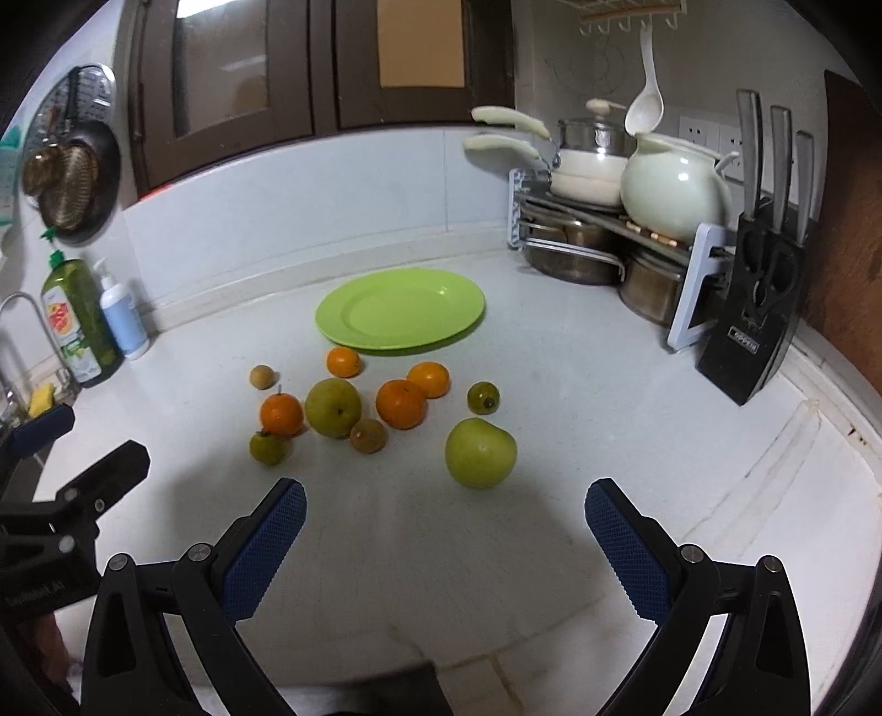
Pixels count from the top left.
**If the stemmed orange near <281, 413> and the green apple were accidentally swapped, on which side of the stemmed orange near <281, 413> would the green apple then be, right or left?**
left

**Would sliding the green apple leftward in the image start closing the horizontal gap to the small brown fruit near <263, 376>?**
yes

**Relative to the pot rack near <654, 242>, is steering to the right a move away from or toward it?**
toward

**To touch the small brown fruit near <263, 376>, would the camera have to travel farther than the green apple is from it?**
yes

